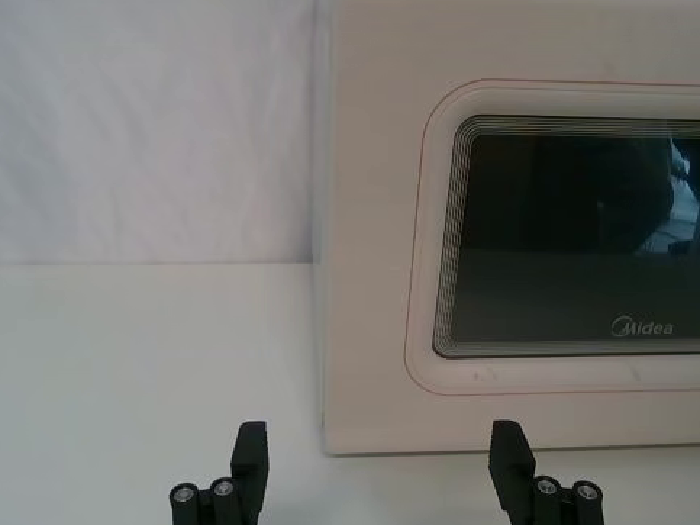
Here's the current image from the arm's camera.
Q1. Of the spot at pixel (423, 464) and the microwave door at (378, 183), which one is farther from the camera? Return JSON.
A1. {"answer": "spot at pixel (423, 464)"}

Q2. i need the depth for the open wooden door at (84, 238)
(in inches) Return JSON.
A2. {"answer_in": null}

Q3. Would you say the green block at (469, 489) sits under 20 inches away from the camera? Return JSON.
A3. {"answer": null}

